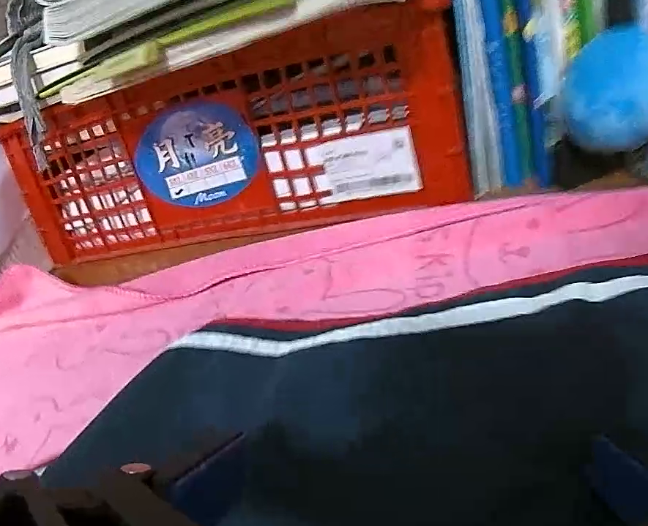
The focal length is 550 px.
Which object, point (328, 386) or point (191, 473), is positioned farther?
point (328, 386)

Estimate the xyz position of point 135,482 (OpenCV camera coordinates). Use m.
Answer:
(-0.035, 0.038, 0.089)

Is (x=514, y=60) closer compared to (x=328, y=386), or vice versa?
(x=328, y=386)

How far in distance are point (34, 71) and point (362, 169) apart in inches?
10.10

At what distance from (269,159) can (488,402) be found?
0.792 ft

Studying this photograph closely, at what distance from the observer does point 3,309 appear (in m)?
0.374

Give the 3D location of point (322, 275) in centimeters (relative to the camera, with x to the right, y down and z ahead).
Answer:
(-0.1, 0.6, 29.1)

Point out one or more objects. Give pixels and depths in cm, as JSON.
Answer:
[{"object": "red crate", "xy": [252, 153], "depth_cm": 36.1}, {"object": "pink cloth", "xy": [60, 359], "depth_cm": 30.1}]

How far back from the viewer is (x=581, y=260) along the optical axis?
0.764 feet

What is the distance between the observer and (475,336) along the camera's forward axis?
19.5 centimetres

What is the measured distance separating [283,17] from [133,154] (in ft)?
0.644

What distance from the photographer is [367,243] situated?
301mm

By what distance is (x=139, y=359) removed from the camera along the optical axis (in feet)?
0.902

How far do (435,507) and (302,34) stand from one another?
0.267m

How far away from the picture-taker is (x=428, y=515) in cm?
13.4

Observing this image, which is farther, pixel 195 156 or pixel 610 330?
pixel 195 156

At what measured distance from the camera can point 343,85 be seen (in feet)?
1.049

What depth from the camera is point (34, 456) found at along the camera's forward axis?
22.9 cm
